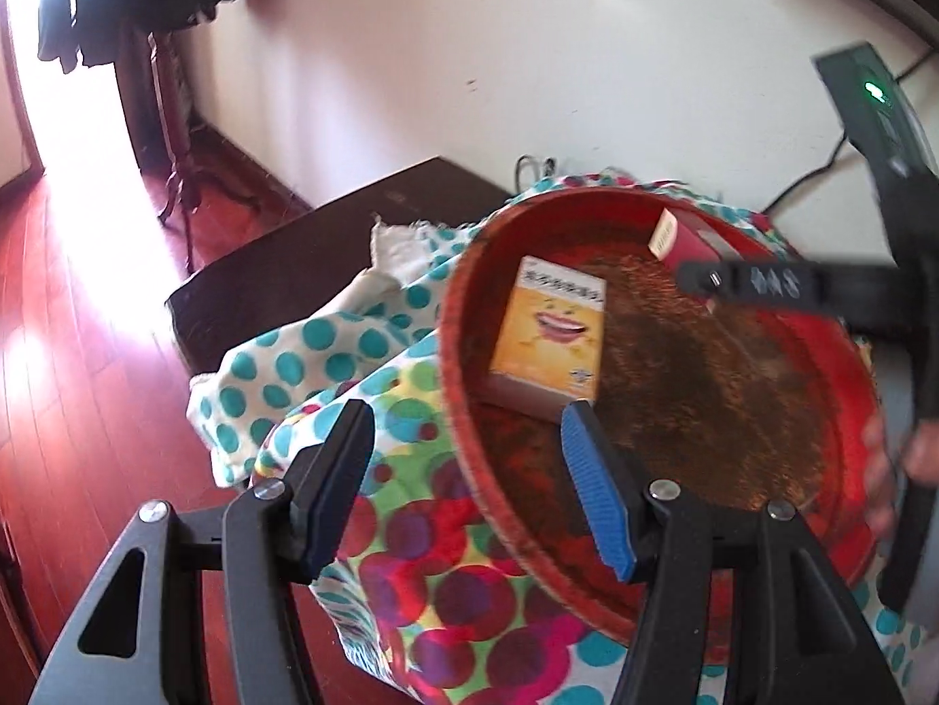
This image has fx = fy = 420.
Is the yellow box at <547, 355> wider than a width of 2 cm?
A. No
B. Yes
B.
Which horizontal direction in the frame leads the worn red round tray at <747, 407> to the yellow box at <547, 355>?
A. right
B. left
B.
